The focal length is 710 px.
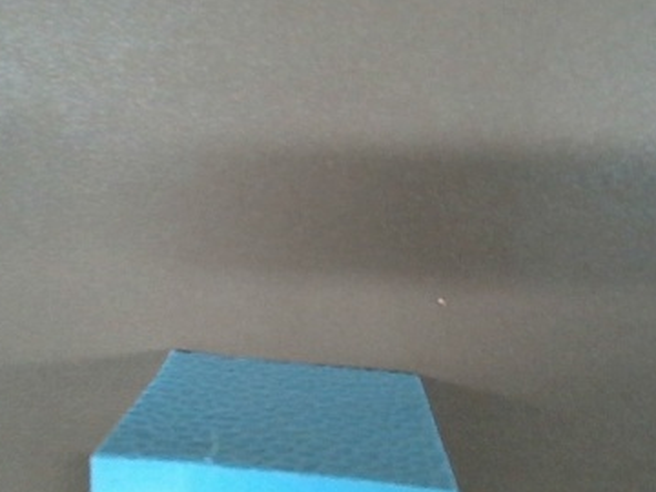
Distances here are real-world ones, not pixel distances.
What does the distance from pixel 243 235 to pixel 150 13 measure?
0.052 m

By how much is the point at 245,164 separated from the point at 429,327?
0.185 feet

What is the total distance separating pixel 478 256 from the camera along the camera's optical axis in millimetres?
163

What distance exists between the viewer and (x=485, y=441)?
169 millimetres

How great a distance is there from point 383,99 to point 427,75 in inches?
0.43

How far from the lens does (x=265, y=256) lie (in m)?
0.161

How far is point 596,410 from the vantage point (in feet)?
0.552

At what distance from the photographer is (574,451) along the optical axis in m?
0.170

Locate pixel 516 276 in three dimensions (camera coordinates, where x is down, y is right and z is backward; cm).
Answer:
(0.7, 4.4, -16.3)

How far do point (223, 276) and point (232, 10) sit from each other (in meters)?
0.058

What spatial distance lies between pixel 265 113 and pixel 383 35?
31mm

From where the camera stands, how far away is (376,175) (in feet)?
0.524

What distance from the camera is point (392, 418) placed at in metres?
0.136

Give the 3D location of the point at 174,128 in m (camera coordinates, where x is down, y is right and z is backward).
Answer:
(-0.026, -0.034, -0.157)

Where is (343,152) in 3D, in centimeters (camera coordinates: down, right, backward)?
(-2.1, 0.3, -15.9)

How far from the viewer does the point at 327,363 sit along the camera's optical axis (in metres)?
0.165

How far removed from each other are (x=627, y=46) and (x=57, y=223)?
0.435ft

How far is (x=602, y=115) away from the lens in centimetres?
15.9
